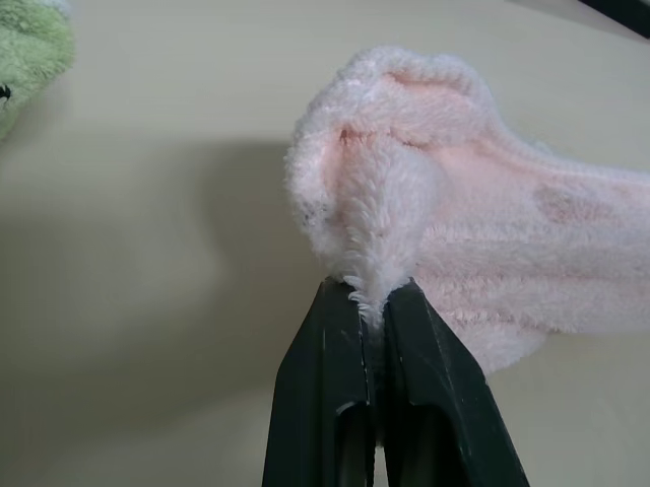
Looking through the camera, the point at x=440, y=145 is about 116mm away.
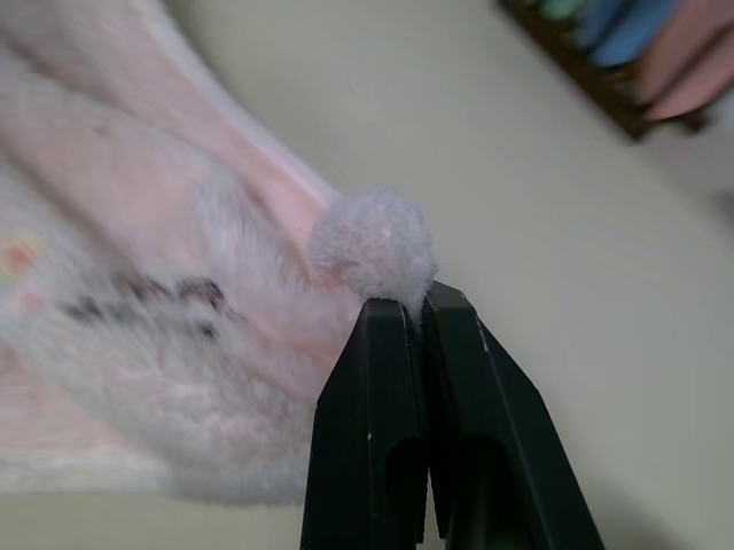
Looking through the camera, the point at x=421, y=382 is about 70mm away.
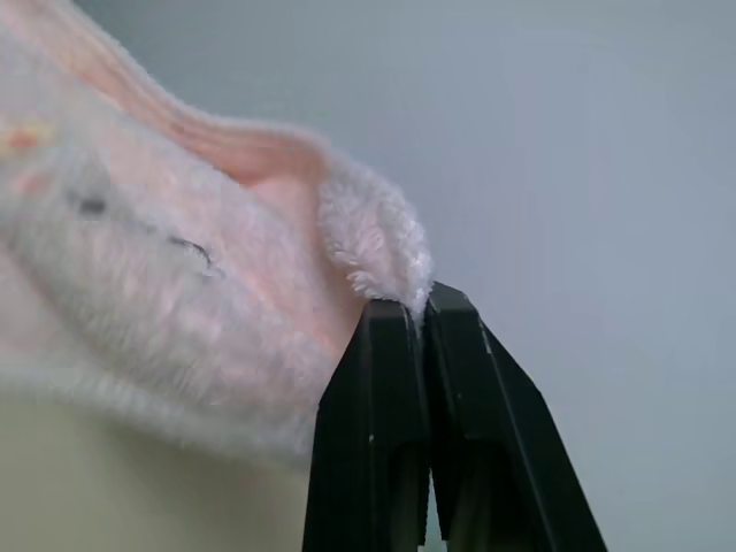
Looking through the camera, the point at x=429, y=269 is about 91mm away.
